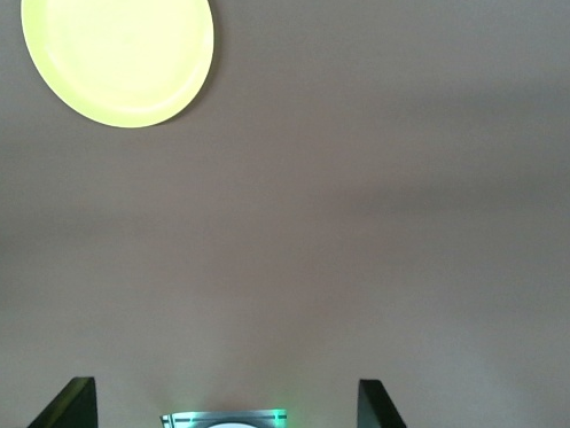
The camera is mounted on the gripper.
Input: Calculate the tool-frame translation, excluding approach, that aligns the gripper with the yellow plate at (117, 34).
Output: left: 13.2 cm / up: 22.1 cm
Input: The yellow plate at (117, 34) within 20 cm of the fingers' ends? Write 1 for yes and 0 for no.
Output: 0
